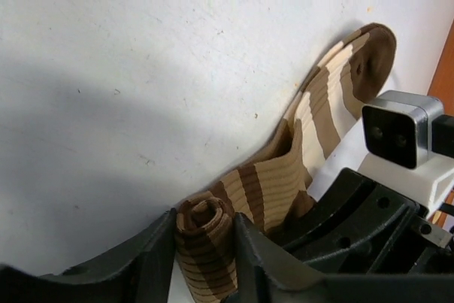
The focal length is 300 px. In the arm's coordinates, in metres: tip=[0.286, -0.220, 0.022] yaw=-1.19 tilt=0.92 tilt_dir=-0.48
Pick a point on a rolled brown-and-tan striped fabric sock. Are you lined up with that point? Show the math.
Rolled brown-and-tan striped fabric sock: pixel (307, 143)
Where the gripper would land if lowered straight down: (203, 217)
Offset right in the picture ≈ 0.115 m
Offset up in the picture ≈ 0.021 m
Picture right, in the arm's axes = (cos(yaw), sin(yaw)) = (cos(-1.19), sin(-1.19)) = (0.372, -0.928)
Picture up, in the arm's axes = (-sin(yaw), cos(yaw)) = (0.928, 0.372)
Move = offset right × picture right + offset up × picture up = 0.115 × (0.372, -0.928) + 0.021 × (0.928, 0.372) = (0.062, -0.099) m
Goal = tip + move = (0.286, -0.220) + (0.062, -0.099) = (0.348, -0.319) m
Distance to move = √(0.062² + (-0.099)²) = 0.117 m
Lined up (within 0.02 m)? 0.117 ≥ 0.02, so no
